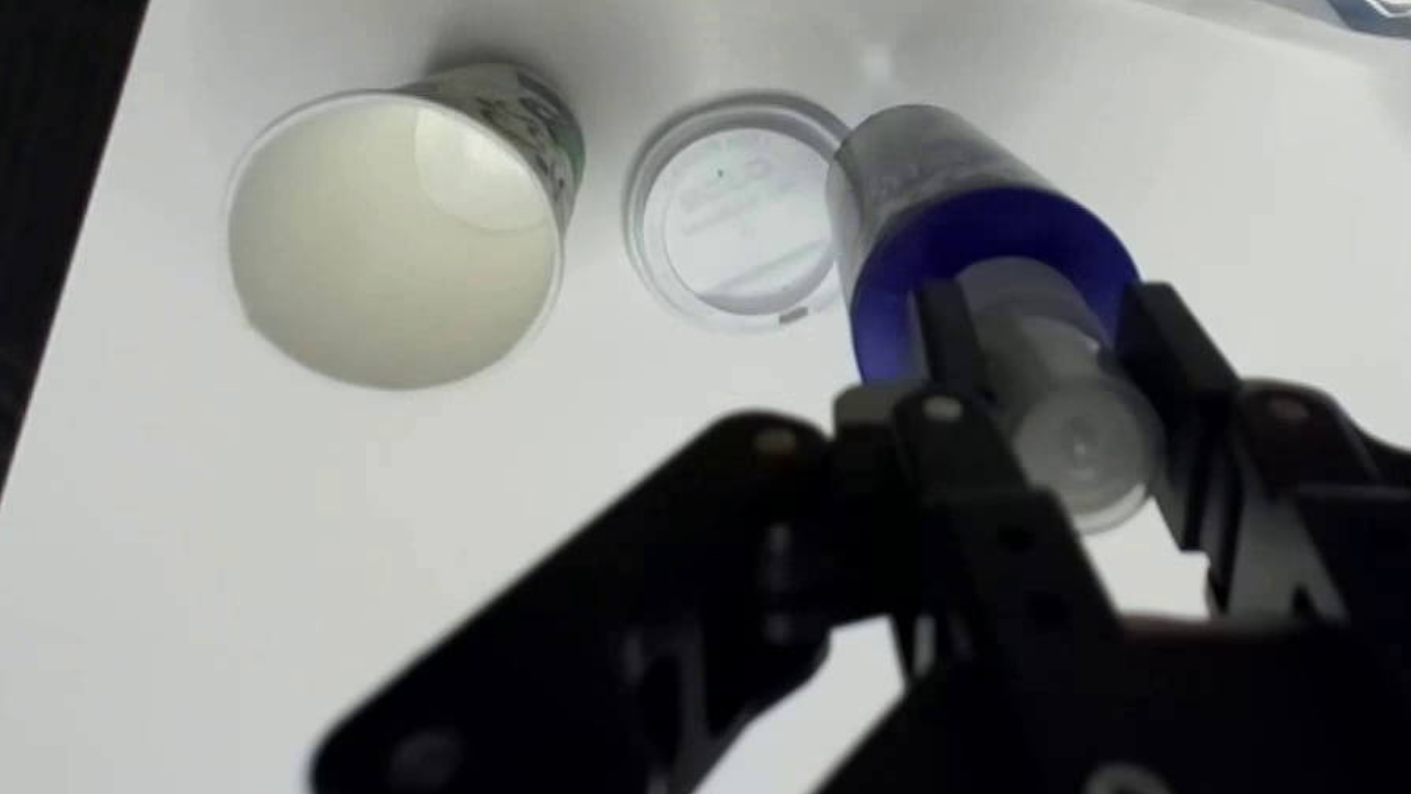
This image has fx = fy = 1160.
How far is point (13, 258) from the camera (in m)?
1.260
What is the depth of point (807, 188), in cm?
40.4
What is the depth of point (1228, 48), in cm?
40.2
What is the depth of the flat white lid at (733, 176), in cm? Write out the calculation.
Actual span ≈ 8.3 cm
Edge pixels: (730, 325), (736, 95)
Span in pixels = √((736 − 730)² + (325 − 95)²) = 230 px
Depth = focal length × actual span ÷ span in pixels = 1160 × 8.3 ÷ 230 = 41.9 cm
